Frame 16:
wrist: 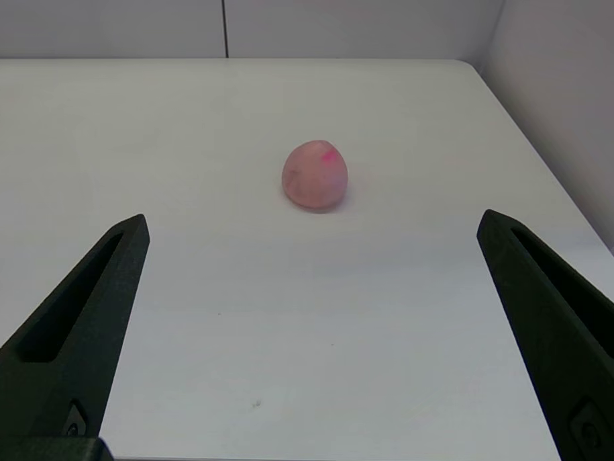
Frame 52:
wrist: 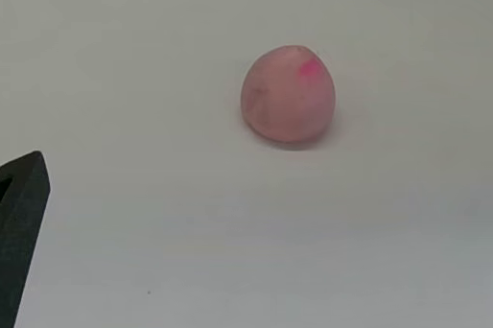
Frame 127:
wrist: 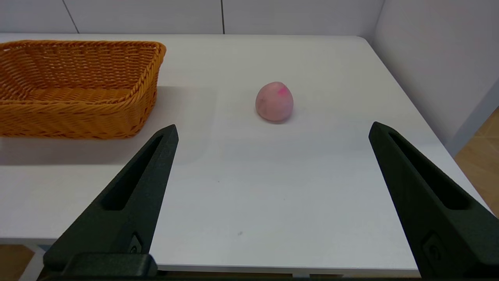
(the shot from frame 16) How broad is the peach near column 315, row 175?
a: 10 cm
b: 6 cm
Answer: b
